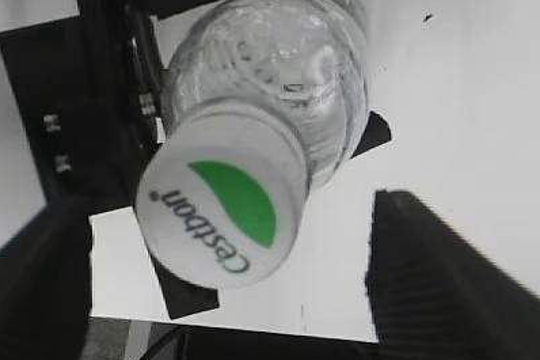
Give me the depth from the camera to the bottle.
~0.176 m
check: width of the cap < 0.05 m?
yes
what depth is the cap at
~0.124 m
